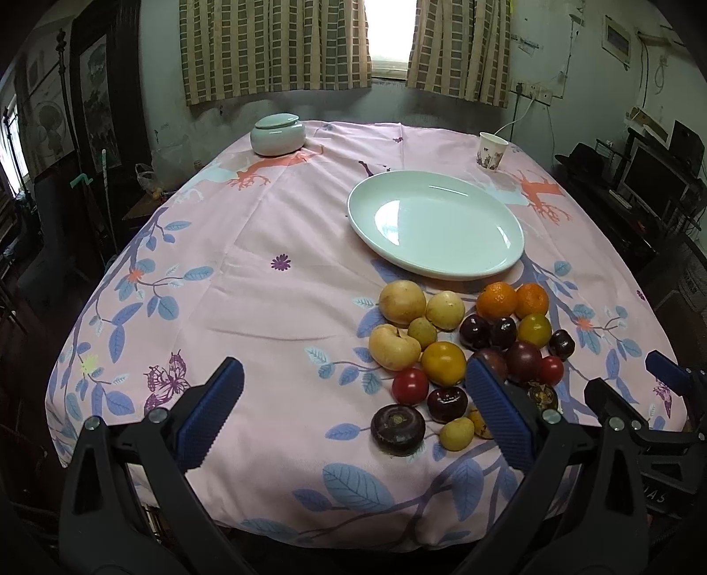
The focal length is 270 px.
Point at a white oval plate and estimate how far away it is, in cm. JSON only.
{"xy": [438, 226], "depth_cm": 37.3}
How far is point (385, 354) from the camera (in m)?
0.21
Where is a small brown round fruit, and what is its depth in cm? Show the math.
Position in the image: (401, 302)
Opposite edges: (382, 313), (421, 290)
Size in the image = √((421 - 382)² + (313 - 290)²) = 45 px
Physical size ≈ 4.4 cm
Depth = focal length · physical size / size in the image = 270 · 4.4 / 45 = 26.4 cm
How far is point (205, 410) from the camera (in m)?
0.07
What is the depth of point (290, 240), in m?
0.35
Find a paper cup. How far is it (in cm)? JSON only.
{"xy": [492, 146], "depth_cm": 49.6}
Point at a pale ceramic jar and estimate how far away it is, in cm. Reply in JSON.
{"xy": [278, 134], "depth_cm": 54.1}
